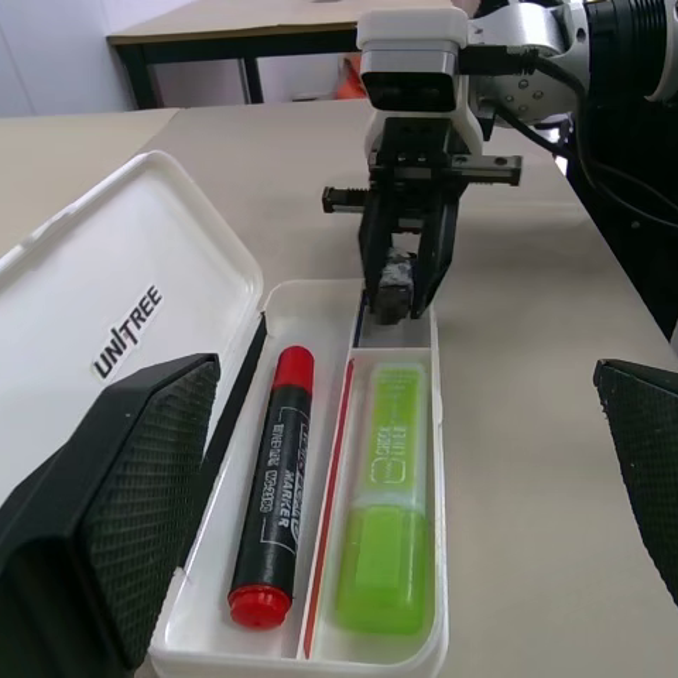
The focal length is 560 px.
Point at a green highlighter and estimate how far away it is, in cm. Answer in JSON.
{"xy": [386, 544], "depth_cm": 16.8}
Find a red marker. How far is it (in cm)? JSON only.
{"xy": [260, 596], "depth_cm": 15.8}
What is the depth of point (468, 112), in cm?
27.4
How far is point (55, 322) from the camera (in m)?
0.18
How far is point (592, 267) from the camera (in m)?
0.33
